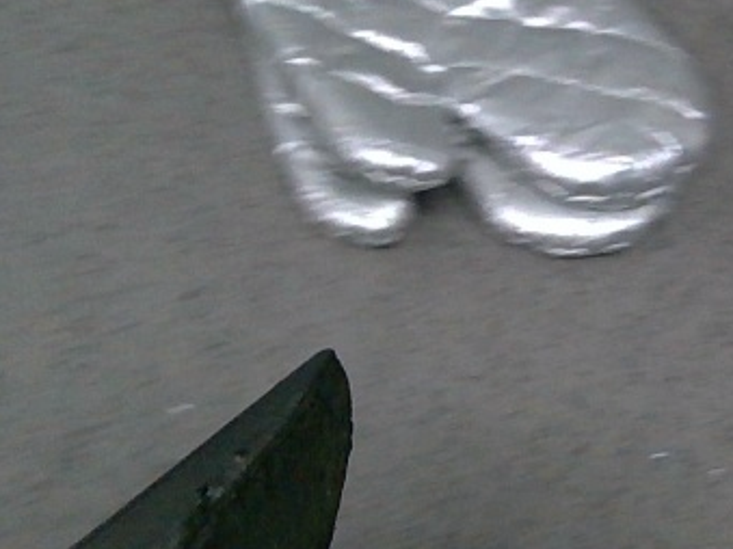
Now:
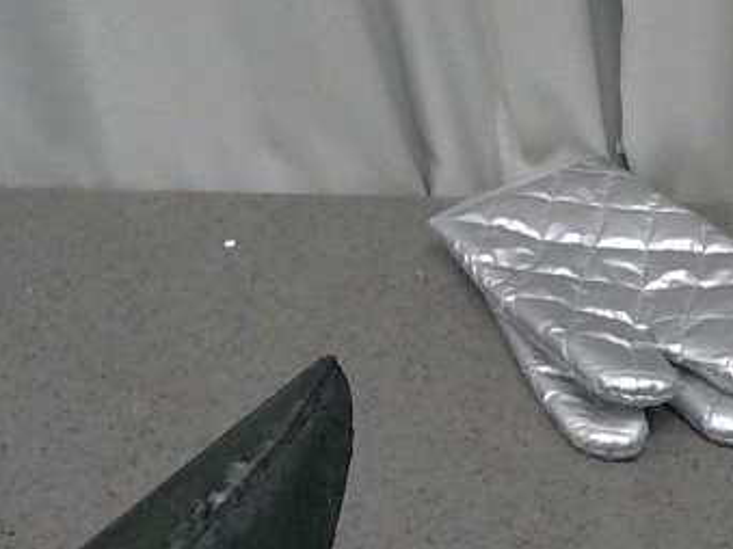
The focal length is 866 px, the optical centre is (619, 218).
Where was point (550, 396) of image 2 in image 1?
[284, 149]
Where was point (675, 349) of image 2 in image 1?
[468, 110]
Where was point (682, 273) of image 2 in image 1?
[506, 0]
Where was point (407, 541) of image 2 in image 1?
[49, 326]
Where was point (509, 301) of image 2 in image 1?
[251, 5]
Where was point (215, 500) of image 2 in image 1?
on the gripper
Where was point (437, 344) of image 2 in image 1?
[159, 44]
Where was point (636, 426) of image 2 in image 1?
[395, 208]
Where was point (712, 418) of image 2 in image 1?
[499, 209]
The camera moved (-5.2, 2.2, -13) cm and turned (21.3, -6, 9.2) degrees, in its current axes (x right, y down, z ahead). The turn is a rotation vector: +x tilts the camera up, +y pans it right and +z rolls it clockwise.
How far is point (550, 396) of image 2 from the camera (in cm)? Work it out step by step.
Same point in image 1: (284, 149)
Lens distortion: small
Corrected for the turn = (284, 149) rotated by (-21.3, 6, -9.2) degrees = (390, 524)
Parallax in x = 390 − 550 = -160 px
Pixels from centre = 390 − 619 = -229 px
Depth = (focal length × move right − pixels from centre × move ahead) / parallax = (866 × (-5.2) − (-229) × (-13)) / (-160) = (-4503.2 − 2977) / (-160) = -7480.2 / (-160) = 46.8 cm
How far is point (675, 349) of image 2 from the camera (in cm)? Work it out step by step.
Same point in image 1: (468, 110)
Lens distortion: small
Corrected for the turn = (468, 110) rotated by (-21.3, 6, -9.2) degrees = (569, 454)
Parallax in x = 569 − 675 = -106 px
Pixels from centre = 569 − 619 = -50 px
Depth = (focal length × move right − pixels from centre × move ahead) / parallax = (866 × (-5.2) − (-50) × (-13)) / (-106) = (-4503.2 − 650) / (-106) = -5153.2 / (-106) = 48.6 cm
